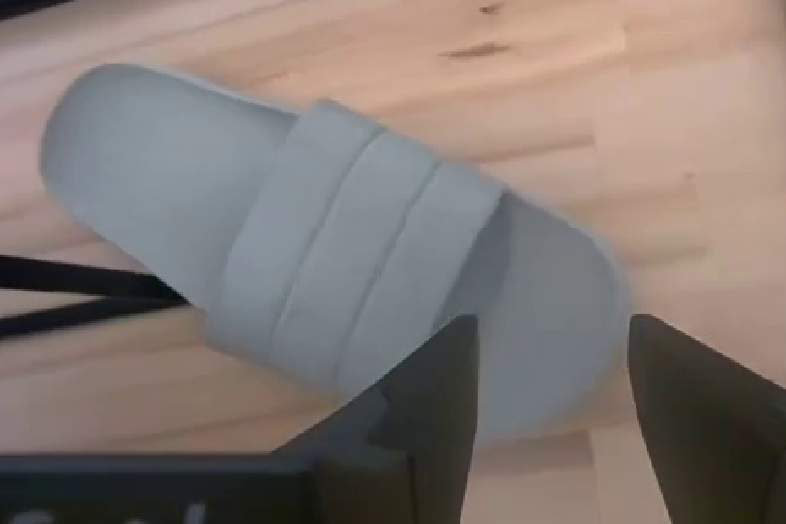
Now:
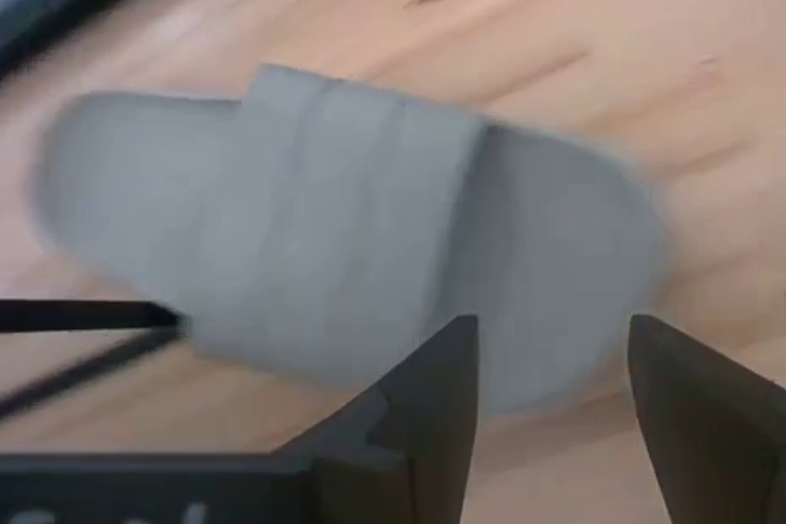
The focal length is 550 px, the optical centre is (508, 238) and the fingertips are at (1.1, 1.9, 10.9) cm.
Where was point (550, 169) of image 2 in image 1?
[544, 238]
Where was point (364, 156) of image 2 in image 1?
[393, 200]
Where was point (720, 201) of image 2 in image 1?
[674, 293]
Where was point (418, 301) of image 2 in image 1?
[424, 331]
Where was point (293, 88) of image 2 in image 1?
[344, 129]
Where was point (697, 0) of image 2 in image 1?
[692, 122]
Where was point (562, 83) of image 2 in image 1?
[564, 162]
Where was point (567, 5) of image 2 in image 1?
[584, 95]
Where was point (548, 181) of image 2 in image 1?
[536, 245]
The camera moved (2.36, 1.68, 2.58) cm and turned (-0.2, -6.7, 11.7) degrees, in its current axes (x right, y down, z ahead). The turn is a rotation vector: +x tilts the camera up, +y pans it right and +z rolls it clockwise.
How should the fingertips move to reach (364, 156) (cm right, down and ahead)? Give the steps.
In image 1: (393, 200)
Lens distortion: small
Without the rotation = (393, 200) rotated by (0.2, 6.7, -11.7) degrees = (453, 216)
Shift in x = 453 − 364 = 89 px
Pixels from centre = 453 − 508 = -55 px
Depth = (focal length × move right − pixels from centre × move ahead) / shift = (550 × 2.36 − (-55) × 2.58) / 89 = (1298 − (-141.9)) / 89 = 1439.9 / 89 = 16.2 cm
Right of the camera = (x − centre x) × depth / focal length = (364 − 508) × 16.2 / 550 = -4.2 cm
Down from the camera = (y − centre y) × depth / focal length = (156 − 238) × 16.2 / 550 = -2.4 cm
Offset = (right, down, depth) − fingertips = (-4.2, -2.4, 16.2) − (1.1, 1.9, 10.9) = (-5.3, -4.3, 5.3) cm
Would the fingertips close on that exact spot? no
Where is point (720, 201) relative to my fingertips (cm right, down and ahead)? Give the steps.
In image 1: (674, 293)
Lens distortion: small
Without the rotation = (674, 293) rotated by (0.2, 6.7, -11.7) degrees = (755, 250)
Shift in y = 250 − 201 = 49 px
Pixels from centre = 250 − 238 = 12 px
Depth = (focal length × move down − pixels from centre × move ahead) / shift = (550 × 1.68 − 12 × 2.58) / 49 = (924 − 30.96) / 49 = 893.04 / 49 = 18.2 cm
Right of the camera = (x − centre x) × depth / focal length = (720 − 508) × 18.2 / 550 = 7.0 cm
Down from the camera = (y − centre y) × depth / focal length = (201 − 238) × 18.2 / 550 = -1.2 cm
Offset = (right, down, depth) − fingertips = (7.0, -1.2, 18.2) − (1.1, 1.9, 10.9) = (5.9, -3.1, 7.3) cm
Would the fingertips close on that exact spot? no
